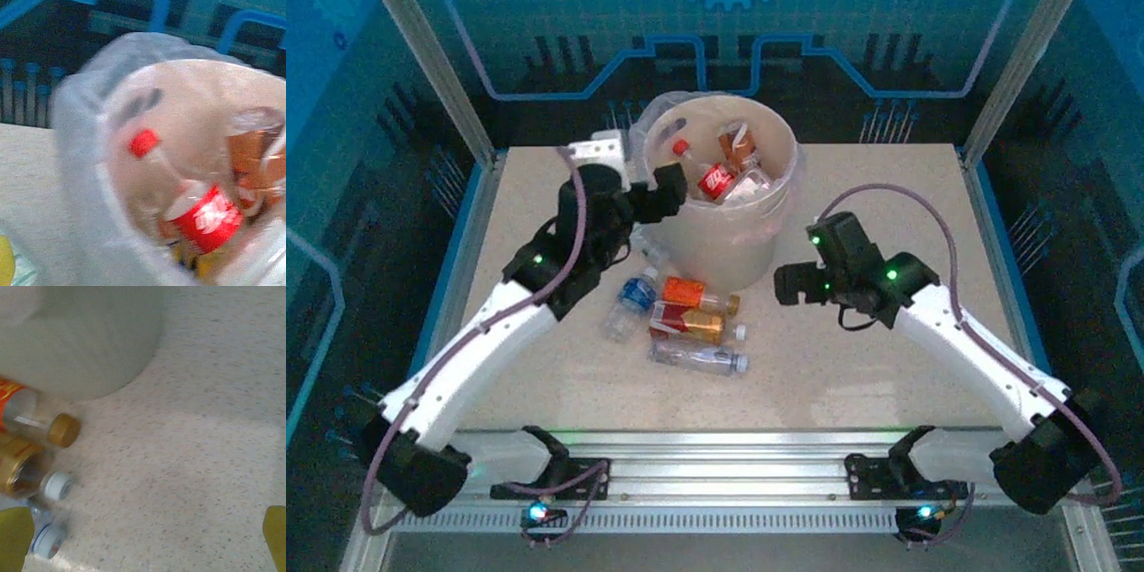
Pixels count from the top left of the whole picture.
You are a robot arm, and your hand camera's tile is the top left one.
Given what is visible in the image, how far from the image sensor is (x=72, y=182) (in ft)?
0.625

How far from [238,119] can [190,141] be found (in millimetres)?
73

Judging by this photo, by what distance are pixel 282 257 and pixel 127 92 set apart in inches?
6.92

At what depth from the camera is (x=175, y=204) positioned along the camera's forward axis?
32.0 centimetres

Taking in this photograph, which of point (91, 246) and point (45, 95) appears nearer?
point (91, 246)

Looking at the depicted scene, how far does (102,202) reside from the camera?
17.4 cm

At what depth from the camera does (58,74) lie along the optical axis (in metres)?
0.540

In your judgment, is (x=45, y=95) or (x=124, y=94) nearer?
(x=124, y=94)

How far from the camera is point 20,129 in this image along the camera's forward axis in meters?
0.600

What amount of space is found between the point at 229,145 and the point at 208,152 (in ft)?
0.245

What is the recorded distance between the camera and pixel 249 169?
0.294 metres

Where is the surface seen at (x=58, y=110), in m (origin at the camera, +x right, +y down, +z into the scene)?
(-0.053, -0.021, 0.212)

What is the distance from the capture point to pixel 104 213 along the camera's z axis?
0.560ft

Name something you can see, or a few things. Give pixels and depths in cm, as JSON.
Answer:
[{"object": "red-labelled bottle", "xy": [205, 216], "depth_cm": 30.0}]

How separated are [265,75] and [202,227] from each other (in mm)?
164

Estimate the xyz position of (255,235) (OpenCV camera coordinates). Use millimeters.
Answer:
(96, 79, 274)

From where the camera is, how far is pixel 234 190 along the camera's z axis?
32.0 centimetres

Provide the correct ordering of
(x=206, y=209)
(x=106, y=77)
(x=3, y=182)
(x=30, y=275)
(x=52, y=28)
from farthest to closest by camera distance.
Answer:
(x=3, y=182), (x=52, y=28), (x=30, y=275), (x=206, y=209), (x=106, y=77)
